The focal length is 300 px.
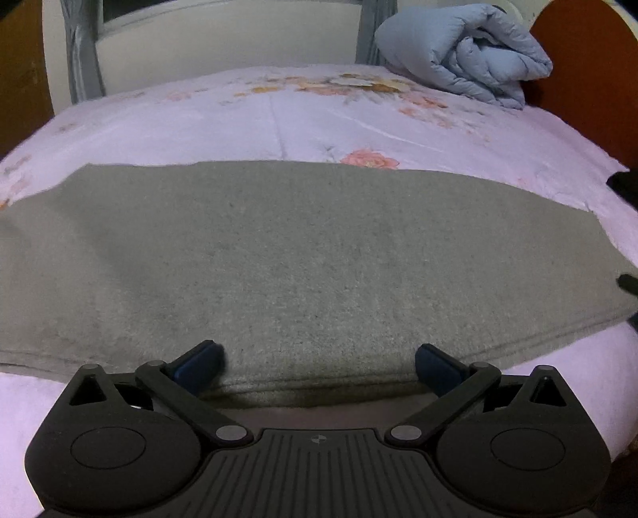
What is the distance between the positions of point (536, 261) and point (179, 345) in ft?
0.870

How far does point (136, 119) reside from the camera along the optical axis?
18.20 inches

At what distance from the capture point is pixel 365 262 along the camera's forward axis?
18.7cm

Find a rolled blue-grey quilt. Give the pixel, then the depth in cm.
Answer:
[466,52], 58.9 cm

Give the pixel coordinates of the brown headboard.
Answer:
(589, 71)

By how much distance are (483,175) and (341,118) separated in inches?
8.72

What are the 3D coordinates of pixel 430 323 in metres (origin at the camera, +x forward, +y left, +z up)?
(0.157, -0.062, -0.026)

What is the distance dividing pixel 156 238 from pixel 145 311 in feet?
0.215

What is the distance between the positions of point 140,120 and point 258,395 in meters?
0.589

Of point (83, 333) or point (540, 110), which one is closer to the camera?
point (83, 333)

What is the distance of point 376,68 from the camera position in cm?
99.0

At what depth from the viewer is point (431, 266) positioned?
187 millimetres

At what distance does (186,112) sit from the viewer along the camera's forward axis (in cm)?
45.2

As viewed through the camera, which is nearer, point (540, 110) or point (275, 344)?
point (275, 344)

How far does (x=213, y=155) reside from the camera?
0.978ft

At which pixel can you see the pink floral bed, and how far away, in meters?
(303, 115), 0.396 meters

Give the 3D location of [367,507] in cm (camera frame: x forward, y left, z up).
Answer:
(4.0, -0.8, -4.0)

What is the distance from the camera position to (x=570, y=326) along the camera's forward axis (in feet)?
0.486

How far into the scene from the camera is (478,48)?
1.975 ft

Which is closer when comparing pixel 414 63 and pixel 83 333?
pixel 83 333
